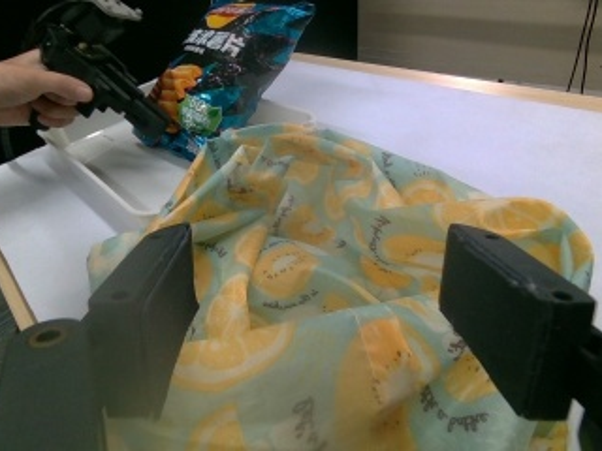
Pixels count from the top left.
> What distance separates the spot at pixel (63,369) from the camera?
Looks like 5.5 cm.
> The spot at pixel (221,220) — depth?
Its depth is about 26.0 cm.
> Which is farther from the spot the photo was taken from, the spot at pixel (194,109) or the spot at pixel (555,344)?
The spot at pixel (194,109) is farther.
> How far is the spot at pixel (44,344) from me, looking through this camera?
6.0 cm from the camera.
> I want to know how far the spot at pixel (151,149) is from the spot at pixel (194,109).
~11.4 cm
